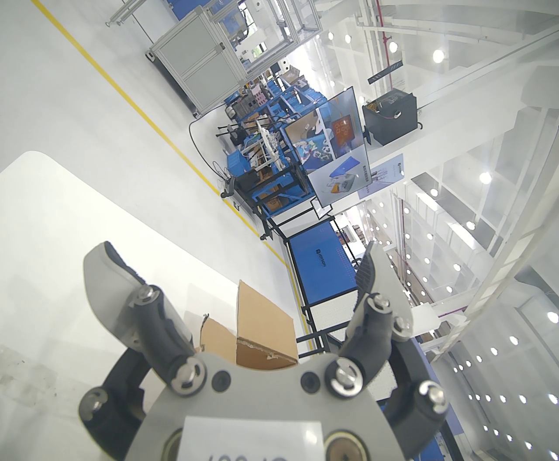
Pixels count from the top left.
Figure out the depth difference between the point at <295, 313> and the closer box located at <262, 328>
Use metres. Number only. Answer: 2.56
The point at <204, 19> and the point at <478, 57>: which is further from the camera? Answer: point at <478, 57>
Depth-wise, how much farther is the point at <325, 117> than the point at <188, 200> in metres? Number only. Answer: 0.41
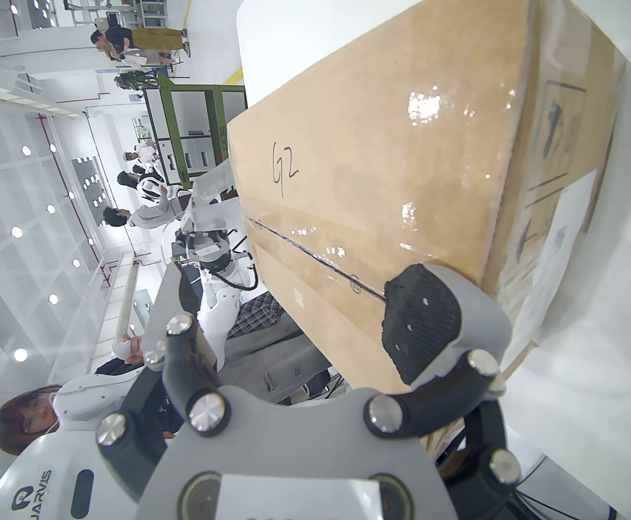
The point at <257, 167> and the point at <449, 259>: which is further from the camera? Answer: point at <257, 167>
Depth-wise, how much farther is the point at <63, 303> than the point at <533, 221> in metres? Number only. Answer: 4.28
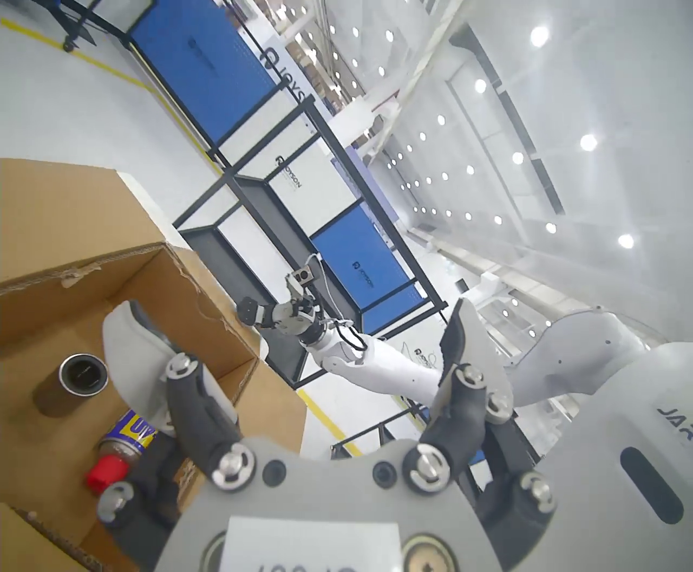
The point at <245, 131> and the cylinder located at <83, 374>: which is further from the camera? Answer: point at <245, 131>
